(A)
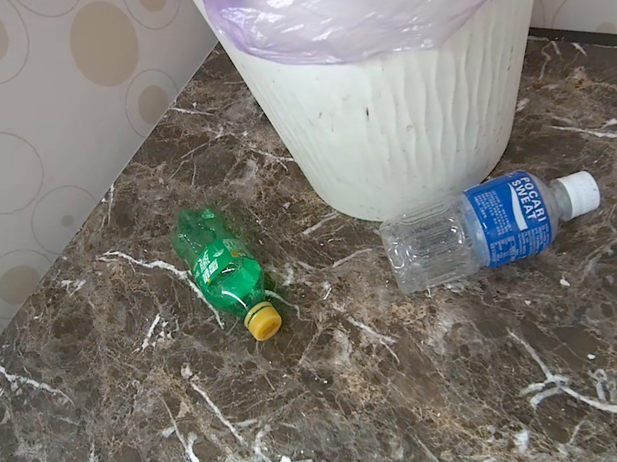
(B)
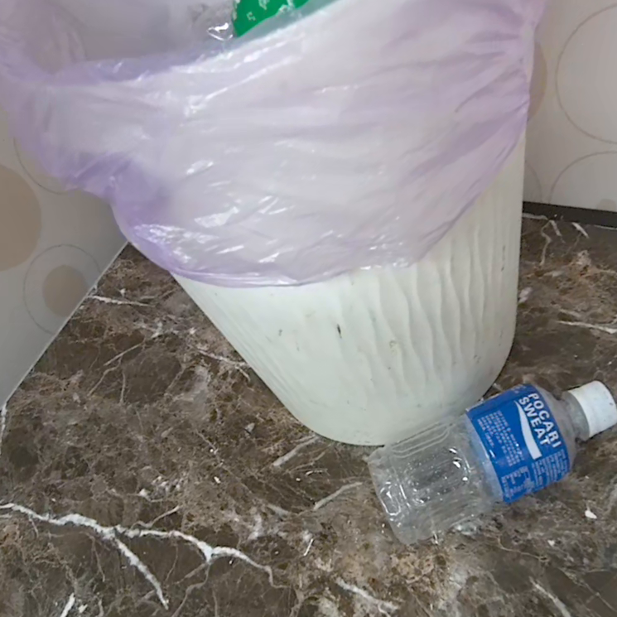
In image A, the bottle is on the right.
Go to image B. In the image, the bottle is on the right.
